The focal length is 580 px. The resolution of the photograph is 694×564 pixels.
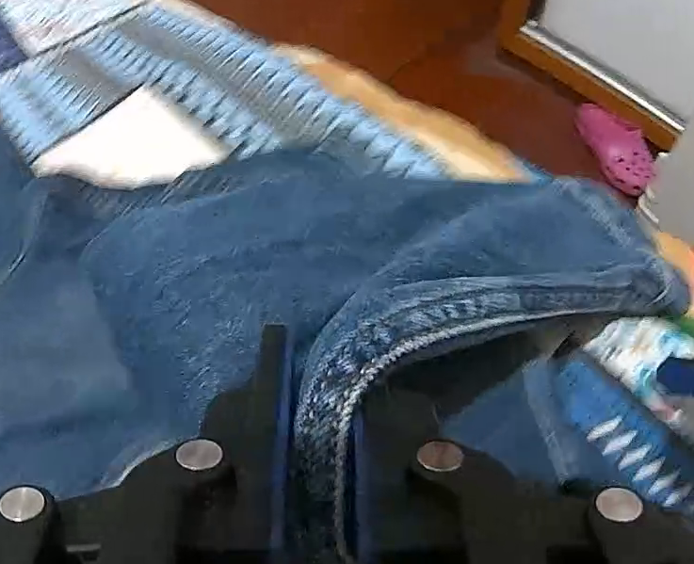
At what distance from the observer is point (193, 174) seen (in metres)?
0.30

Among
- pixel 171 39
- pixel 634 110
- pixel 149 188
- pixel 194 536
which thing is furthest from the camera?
pixel 634 110

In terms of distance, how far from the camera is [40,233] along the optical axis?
263mm

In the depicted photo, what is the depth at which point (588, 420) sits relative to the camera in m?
0.24

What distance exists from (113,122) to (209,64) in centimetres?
7.9

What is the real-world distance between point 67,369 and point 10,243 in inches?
3.11

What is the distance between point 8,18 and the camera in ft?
1.41

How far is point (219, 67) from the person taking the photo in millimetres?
362

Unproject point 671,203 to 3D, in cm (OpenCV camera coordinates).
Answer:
(51.7, -10.7, 80.9)

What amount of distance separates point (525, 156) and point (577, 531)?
1071 mm

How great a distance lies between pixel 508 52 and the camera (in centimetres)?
122.3

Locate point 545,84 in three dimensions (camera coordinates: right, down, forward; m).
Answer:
(0.445, -0.424, 1.169)

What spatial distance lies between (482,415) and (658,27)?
1.04 m

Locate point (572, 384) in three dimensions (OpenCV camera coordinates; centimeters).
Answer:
(10.3, 4.9, 24.8)

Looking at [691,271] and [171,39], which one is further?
[171,39]

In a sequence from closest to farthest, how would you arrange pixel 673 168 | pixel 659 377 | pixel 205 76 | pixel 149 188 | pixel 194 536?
pixel 194 536 → pixel 659 377 → pixel 149 188 → pixel 205 76 → pixel 673 168

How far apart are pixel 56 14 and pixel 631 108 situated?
105.3 cm

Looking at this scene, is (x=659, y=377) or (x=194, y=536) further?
(x=659, y=377)

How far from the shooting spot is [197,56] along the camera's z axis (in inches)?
14.73

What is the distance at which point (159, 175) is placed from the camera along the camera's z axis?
30.7cm

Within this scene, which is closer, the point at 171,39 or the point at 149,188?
the point at 149,188

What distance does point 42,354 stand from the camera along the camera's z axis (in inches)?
9.29

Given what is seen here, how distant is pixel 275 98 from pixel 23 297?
0.19 meters
